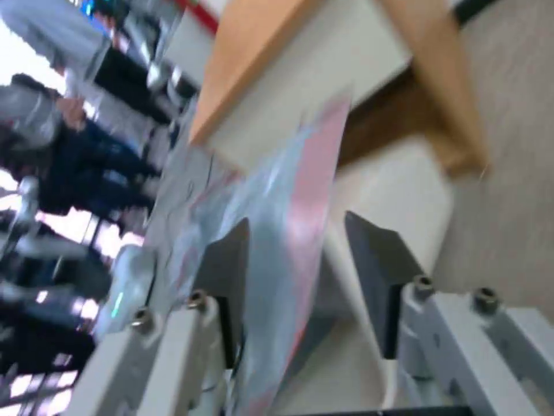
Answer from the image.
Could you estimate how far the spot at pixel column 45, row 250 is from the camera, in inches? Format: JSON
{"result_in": 67.5}

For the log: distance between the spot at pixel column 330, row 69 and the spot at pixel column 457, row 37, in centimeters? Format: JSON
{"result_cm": 44.8}

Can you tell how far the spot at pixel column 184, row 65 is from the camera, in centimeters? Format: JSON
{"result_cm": 114.3}

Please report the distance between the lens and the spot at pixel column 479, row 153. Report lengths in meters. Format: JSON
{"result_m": 0.516}

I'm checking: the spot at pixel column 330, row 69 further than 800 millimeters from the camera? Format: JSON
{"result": false}

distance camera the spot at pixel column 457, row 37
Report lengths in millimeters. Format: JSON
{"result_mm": 661}

